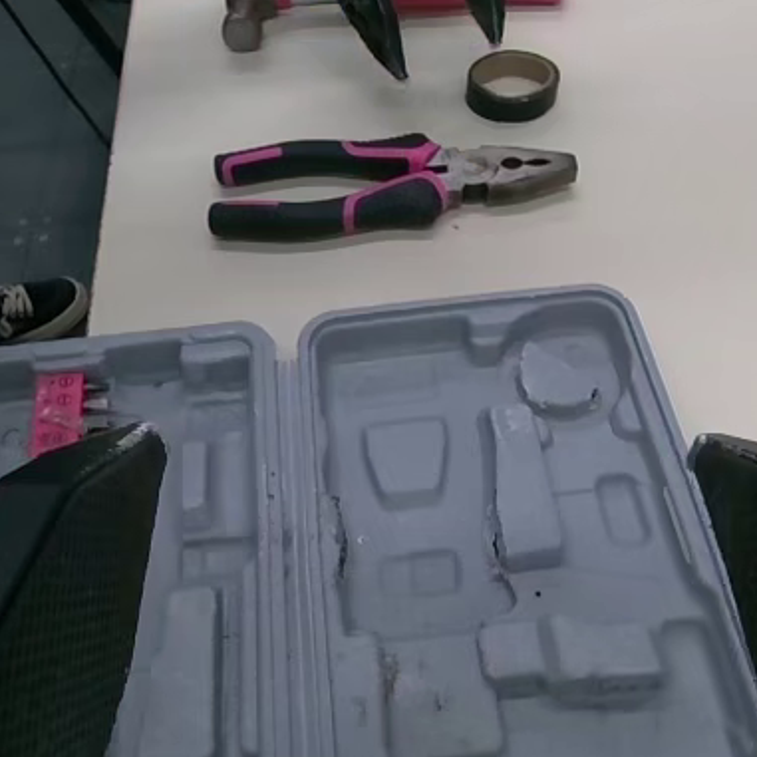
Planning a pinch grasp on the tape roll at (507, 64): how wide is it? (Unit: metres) About 0.041 m
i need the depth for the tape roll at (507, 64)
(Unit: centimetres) About 37.5 cm
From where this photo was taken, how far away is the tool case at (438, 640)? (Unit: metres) About 0.227 m
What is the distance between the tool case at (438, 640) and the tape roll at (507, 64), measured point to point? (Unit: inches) About 11.0 in
